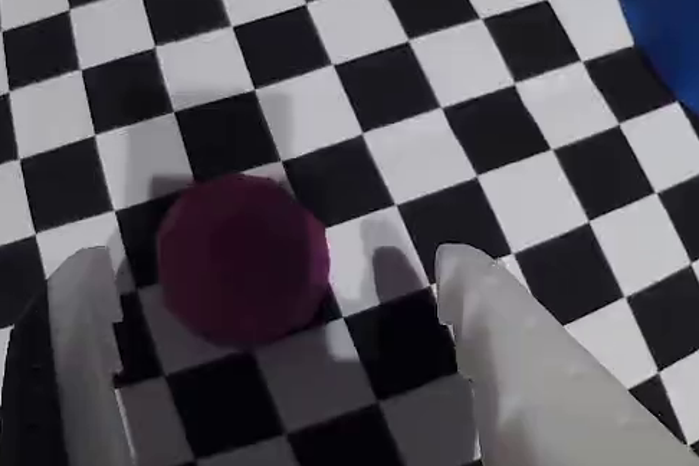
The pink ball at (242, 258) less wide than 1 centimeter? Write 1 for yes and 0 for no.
0
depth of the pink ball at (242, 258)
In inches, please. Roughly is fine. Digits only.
6
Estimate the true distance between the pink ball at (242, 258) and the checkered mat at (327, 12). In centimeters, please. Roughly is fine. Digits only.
8
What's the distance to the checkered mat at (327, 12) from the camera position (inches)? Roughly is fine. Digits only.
8
